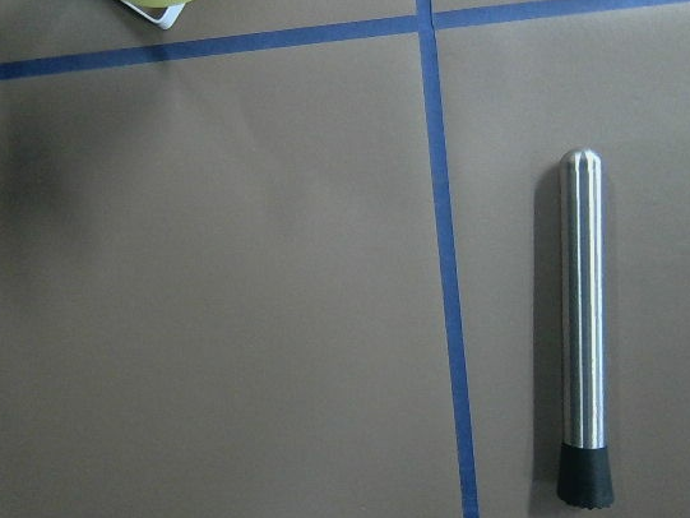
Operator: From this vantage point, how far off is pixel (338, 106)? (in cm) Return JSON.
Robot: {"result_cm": 35.2}
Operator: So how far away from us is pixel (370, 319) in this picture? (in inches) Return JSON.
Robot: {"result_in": 14.3}
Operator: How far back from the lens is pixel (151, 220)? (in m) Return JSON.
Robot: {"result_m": 0.360}
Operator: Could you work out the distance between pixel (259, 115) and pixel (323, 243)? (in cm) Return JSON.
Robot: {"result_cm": 8.5}
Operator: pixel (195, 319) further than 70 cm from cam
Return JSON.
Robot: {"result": false}
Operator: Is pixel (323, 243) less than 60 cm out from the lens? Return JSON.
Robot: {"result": true}
